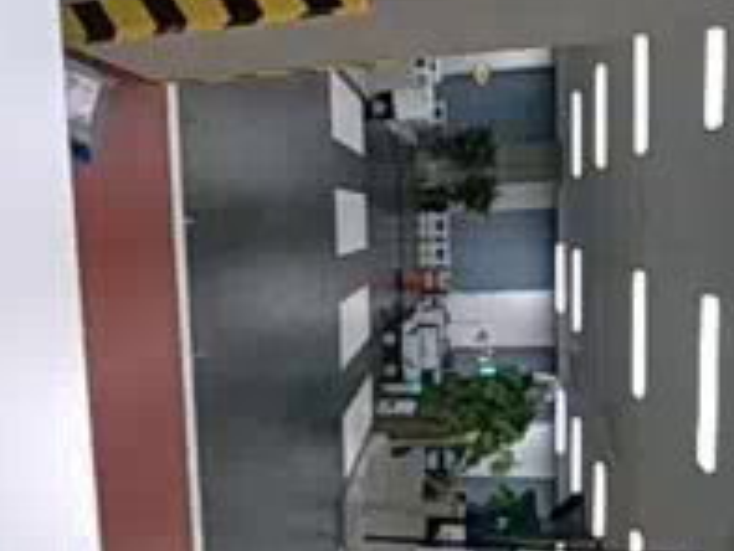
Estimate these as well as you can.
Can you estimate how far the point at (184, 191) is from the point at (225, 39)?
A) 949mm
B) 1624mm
A) 949mm

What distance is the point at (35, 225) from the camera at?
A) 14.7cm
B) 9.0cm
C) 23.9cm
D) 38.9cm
D) 38.9cm

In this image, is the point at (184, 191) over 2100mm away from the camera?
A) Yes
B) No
A) Yes

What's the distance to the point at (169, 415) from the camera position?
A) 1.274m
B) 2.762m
B) 2.762m

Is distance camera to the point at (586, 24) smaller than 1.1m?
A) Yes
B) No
B) No

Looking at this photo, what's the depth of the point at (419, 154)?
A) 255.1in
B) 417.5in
B) 417.5in

